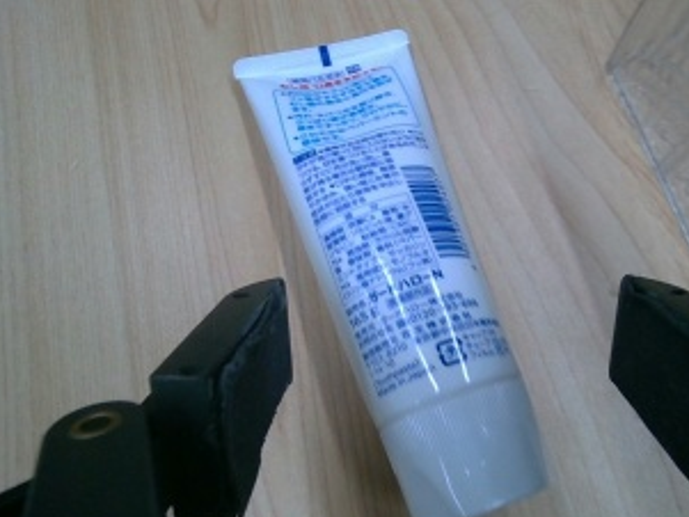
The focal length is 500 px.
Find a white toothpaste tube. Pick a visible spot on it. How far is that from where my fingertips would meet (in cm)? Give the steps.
Where the fingertips would meet: pixel (448, 300), depth ~ 11.2 cm
White toothpaste tube: pixel (333, 94), depth ~ 15.7 cm
Forward = object depth - fingertip depth = 15.7 - 11.2 = 4.5 cm
Right of the fingertips ~ -3.3 cm
Down from the fingertips ~ -6.2 cm
Total distance = sqrt(forward**2 + right**2 + down**2) = sqrt(4.5**2 + (-3.3)**2 + (-6.2)**2) = 8.3 cm
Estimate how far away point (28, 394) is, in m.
0.139
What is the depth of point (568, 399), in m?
0.151
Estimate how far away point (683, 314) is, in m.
0.080
